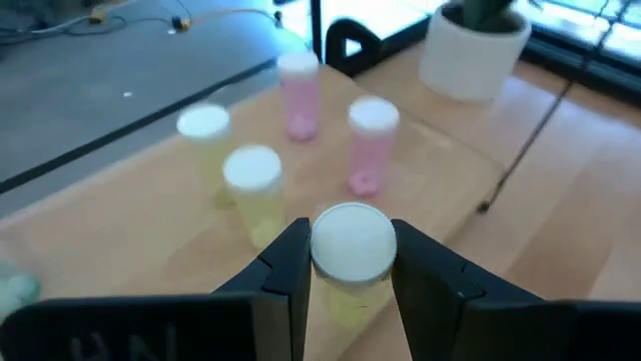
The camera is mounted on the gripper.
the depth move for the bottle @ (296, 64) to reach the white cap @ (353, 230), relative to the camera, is closer
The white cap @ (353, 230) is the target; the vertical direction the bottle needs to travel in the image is down.
